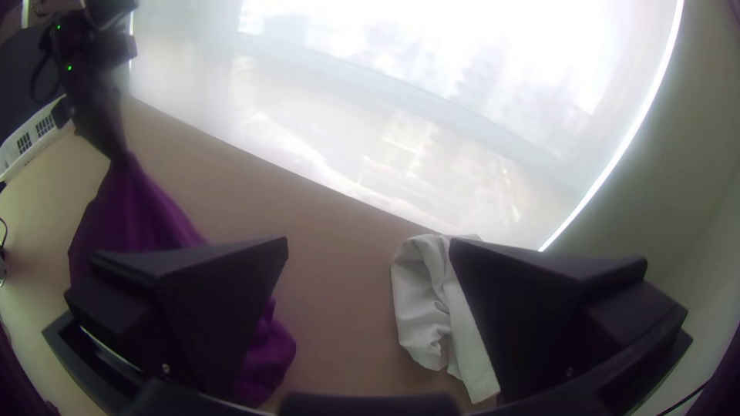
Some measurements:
Q1. Work out how far pixel 170,92 is from pixel 285,312. (Unit: centimetres) Roughly is fine.
A1. About 102 cm, straight-line.

Q2. Quick one: depth of pixel 535,176, in centimetres? Roughly is fine.
A2. Roughly 63 cm.

Q3. Work out how much farther pixel 544,215 lies from the camera than pixel 285,312 does. (Unit: centimetres) Roughly is fine.
A3. 36 cm, approximately.

